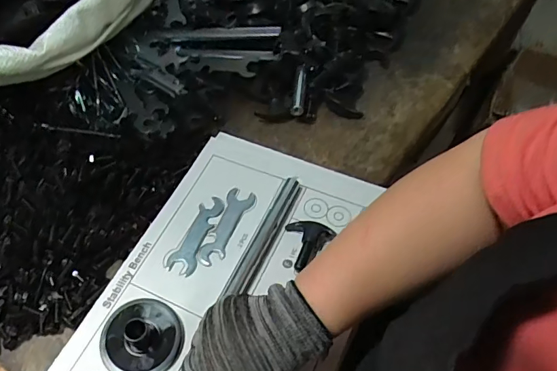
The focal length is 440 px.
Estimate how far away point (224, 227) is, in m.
0.442
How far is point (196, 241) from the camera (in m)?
0.443
